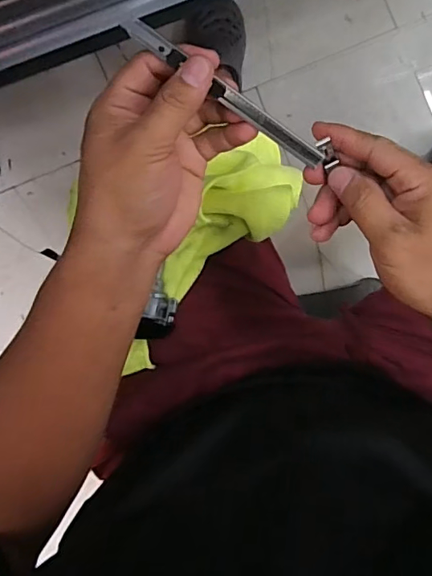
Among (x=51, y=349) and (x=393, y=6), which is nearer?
(x=51, y=349)

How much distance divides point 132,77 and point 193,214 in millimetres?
89

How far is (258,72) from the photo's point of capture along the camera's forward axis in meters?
0.904

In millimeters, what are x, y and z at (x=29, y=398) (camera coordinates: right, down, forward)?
(-106, 62, 312)

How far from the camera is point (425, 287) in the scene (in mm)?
253

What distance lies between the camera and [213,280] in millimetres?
454

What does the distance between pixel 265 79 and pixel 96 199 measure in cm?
76.3

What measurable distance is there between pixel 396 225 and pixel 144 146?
14.3cm

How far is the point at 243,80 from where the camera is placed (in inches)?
35.30

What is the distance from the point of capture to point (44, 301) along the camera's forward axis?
0.300m

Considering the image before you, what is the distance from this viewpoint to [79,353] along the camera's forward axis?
0.317 metres

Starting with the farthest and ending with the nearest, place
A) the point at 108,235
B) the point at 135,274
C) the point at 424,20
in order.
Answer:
1. the point at 424,20
2. the point at 135,274
3. the point at 108,235

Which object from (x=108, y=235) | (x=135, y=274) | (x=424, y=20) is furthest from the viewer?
(x=424, y=20)

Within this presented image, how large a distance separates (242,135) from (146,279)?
0.107 metres

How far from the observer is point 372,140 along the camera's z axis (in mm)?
254

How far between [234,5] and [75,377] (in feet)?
2.659

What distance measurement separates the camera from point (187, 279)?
44.0 centimetres

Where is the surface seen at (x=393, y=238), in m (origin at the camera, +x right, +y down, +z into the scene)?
(0.098, -0.027, 0.249)

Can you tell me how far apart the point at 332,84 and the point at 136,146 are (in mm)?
796

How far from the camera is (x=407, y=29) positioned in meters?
0.860

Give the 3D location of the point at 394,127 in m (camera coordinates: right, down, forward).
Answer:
(0.381, -0.343, 0.931)

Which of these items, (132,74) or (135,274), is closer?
(132,74)
